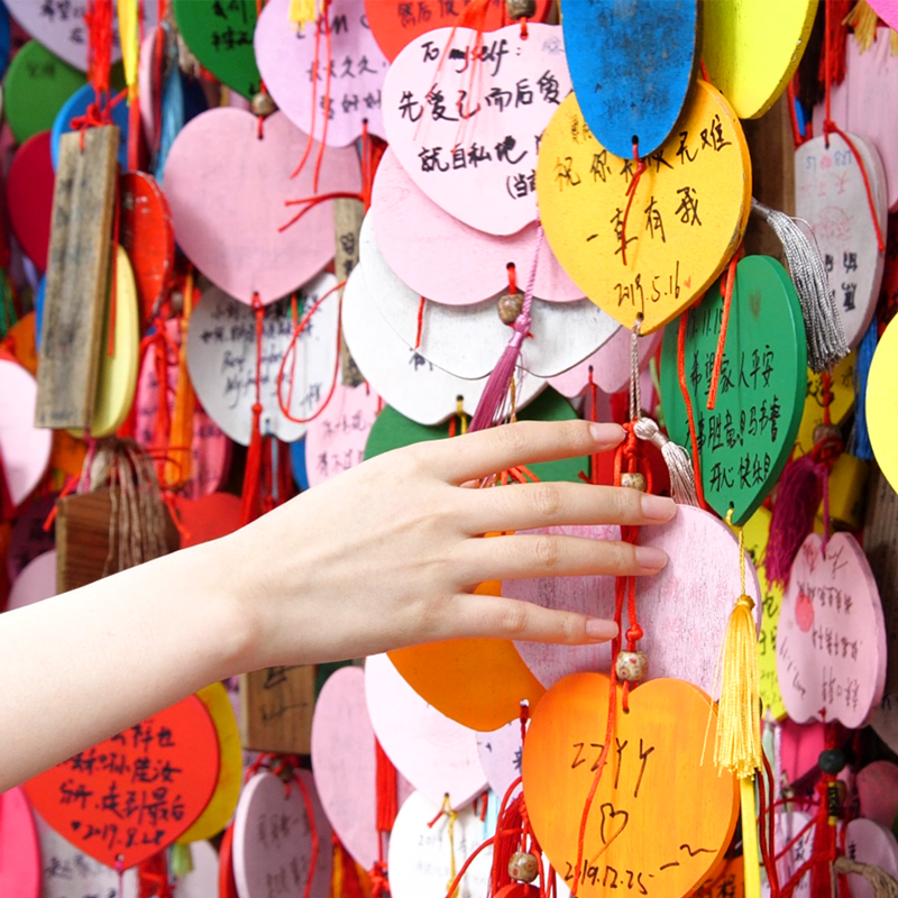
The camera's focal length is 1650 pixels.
**Would you mind estimating how wide the red tassel at pixel 793,515 is in centimetres? Tell me briefly.**
About 1.8 centimetres.

**How long is the yellow tassel at pixel 739,687, measured along its longest visible side in centimetres? Tell me briefly.**
9.5 centimetres, roughly.

**Compare the red tassel at pixel 793,515 with the yellow tassel at pixel 739,687: which one is closer to the camera? Answer in a sentence.**
The yellow tassel is the nearer one.

**In three-dimensional space, how far apart are the pink tassel at pixel 506,357 and the yellow tassel at pixel 739,687 in centimetres? Tell me briefly.**
Approximately 17.2 centimetres.

